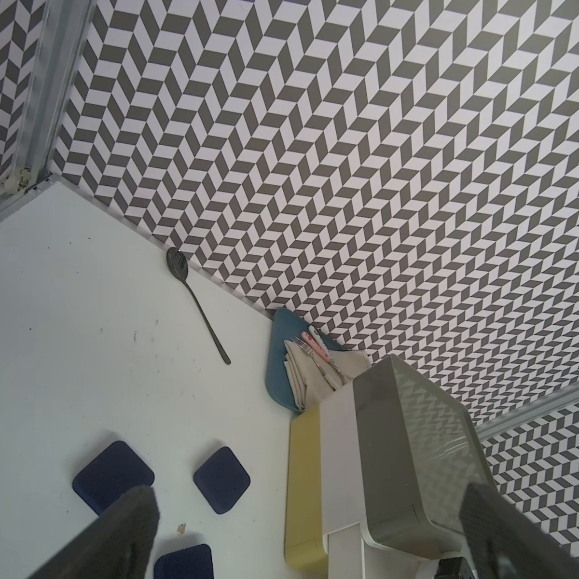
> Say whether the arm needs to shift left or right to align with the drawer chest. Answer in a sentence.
Relative to my fingers, the drawer chest is on my right.
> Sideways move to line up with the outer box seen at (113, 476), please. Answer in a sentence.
For the fingers to line up with the outer box, the hand should shift 18.1 cm left.
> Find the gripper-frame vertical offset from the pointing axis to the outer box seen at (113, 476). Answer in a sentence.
The gripper's vertical error to the outer box seen at (113, 476), expressed in its own frame, is 20.0 cm down.
